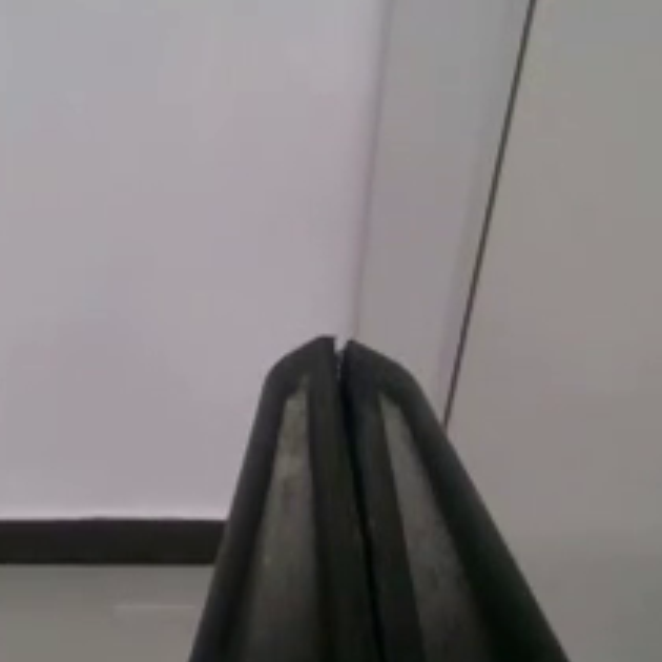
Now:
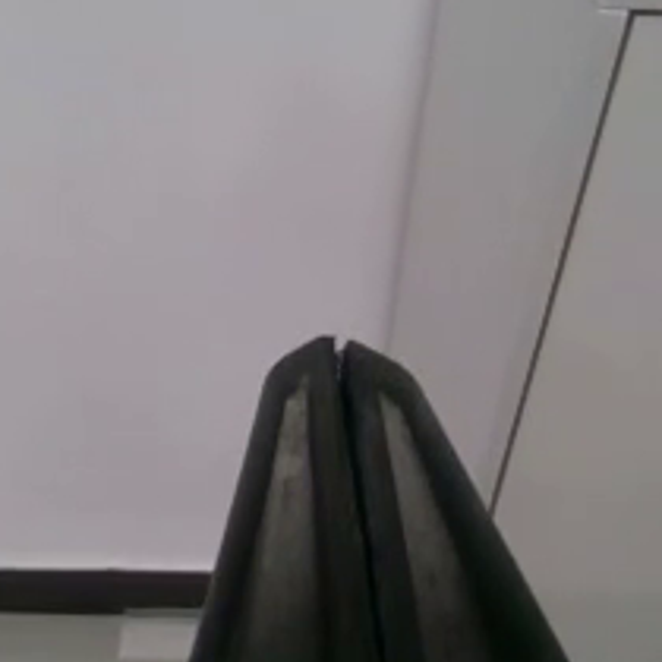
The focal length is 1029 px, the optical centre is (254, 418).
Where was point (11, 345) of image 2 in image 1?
[2, 294]
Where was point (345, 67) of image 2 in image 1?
[310, 19]
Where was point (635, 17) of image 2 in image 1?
out of view
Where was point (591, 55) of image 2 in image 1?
out of view
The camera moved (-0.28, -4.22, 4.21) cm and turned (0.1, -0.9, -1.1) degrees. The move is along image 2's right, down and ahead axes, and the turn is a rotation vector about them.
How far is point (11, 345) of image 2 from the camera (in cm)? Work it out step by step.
In image 1: (2, 294)
Lens distortion: small
Without the rotation = (2, 294) rotated by (-0.1, 0.9, 1.1) degrees = (22, 292)
Parallax in y = 292 - 345 = -53 px
Pixels from centre = 292 - 418 = -126 px
Depth = (focal length · move down - pixels from centre · move ahead) / parallax = (1029 · (-4.22) - (-126) · 4.21) / (-53) = (-4342.38 - (-530.46)) / (-53) = -3811.92 / (-53) = 71.9 cm
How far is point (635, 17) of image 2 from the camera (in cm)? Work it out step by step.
In image 1: out of view, so can't triangulate
Depth by eye ≈ 28.4 cm
